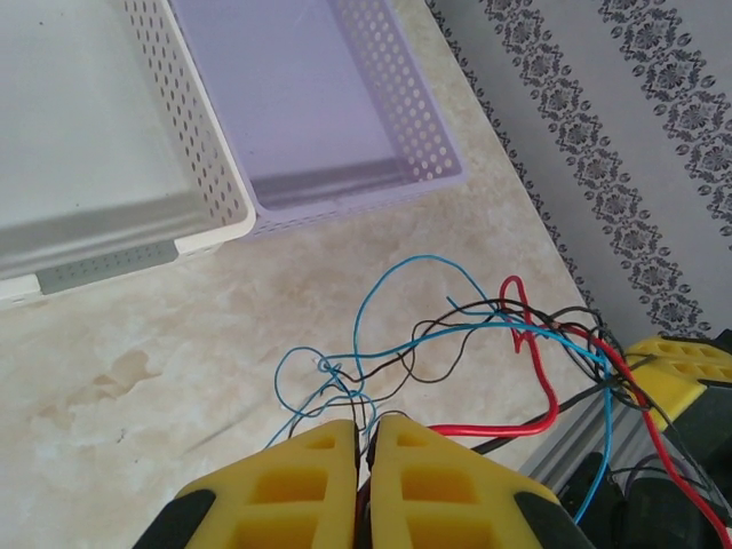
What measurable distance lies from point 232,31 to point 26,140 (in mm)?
242

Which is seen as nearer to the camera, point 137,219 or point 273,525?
point 273,525

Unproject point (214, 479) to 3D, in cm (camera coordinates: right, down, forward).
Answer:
(-2.2, 3.0, 6.8)

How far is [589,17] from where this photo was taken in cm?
60.9

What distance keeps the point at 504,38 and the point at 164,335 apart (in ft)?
2.195

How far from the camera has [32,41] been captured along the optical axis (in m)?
0.368

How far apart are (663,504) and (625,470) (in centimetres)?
19.0

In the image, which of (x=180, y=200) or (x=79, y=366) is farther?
(x=180, y=200)

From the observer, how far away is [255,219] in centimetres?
33.5

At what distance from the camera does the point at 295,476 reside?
7.3 centimetres

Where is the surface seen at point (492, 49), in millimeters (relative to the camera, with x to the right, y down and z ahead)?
(217, -370, 722)

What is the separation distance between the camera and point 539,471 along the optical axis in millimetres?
516

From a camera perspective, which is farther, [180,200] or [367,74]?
[367,74]

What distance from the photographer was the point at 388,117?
1.787 ft

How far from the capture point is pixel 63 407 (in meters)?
0.307

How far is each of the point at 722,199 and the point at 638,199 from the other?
3.75 inches

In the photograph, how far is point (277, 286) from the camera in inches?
16.51
